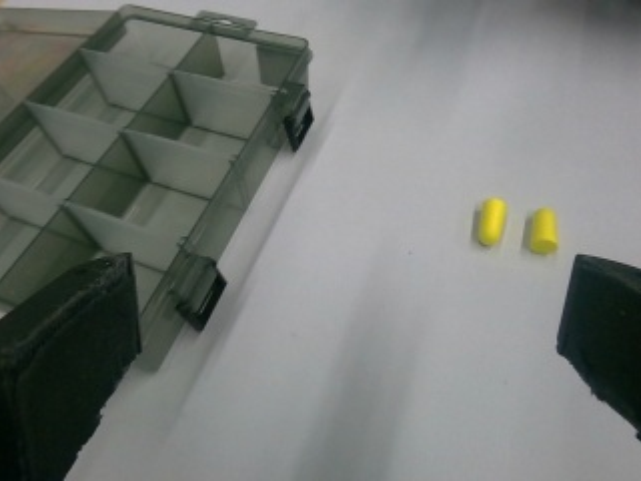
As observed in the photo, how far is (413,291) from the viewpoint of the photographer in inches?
8.56

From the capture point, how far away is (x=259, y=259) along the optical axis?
22.6 centimetres

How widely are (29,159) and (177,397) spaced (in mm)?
166

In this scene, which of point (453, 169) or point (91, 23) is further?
point (91, 23)

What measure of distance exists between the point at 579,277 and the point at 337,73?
253 millimetres

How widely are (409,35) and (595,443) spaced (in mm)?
279

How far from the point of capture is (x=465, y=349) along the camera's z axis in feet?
0.666

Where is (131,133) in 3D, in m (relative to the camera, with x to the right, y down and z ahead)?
(-0.095, -0.054, 0.215)

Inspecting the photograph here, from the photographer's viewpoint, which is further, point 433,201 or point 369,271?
point 433,201

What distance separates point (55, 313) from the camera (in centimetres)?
6.1

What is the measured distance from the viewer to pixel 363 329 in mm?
207

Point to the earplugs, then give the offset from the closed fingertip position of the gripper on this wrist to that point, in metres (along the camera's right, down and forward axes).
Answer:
(491, 219), offset (0.081, -0.018, 0.112)

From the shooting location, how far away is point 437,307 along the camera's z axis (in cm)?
21.3

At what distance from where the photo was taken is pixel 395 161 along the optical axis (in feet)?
0.853

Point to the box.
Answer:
(85,171)

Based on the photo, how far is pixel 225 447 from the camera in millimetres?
181

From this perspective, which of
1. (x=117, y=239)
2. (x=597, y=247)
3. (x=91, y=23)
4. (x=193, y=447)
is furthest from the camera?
(x=91, y=23)

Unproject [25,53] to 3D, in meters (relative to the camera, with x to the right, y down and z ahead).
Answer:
(-0.214, -0.136, 0.307)

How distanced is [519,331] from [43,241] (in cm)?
22.3
